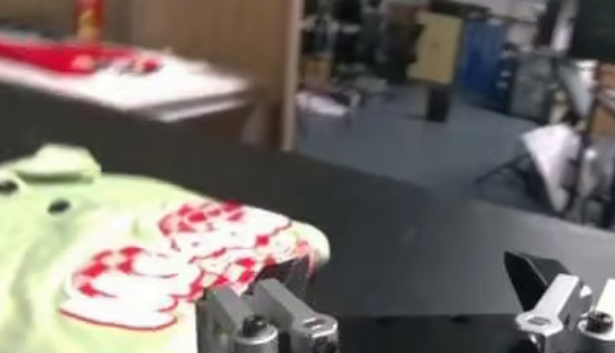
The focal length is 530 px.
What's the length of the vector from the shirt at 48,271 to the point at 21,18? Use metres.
2.031 m
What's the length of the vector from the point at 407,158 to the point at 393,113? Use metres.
1.629 m
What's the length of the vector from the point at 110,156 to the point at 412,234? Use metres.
0.342 m
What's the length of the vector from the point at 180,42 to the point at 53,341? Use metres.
1.498 m
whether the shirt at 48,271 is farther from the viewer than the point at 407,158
no
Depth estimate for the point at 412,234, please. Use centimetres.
48.1 cm
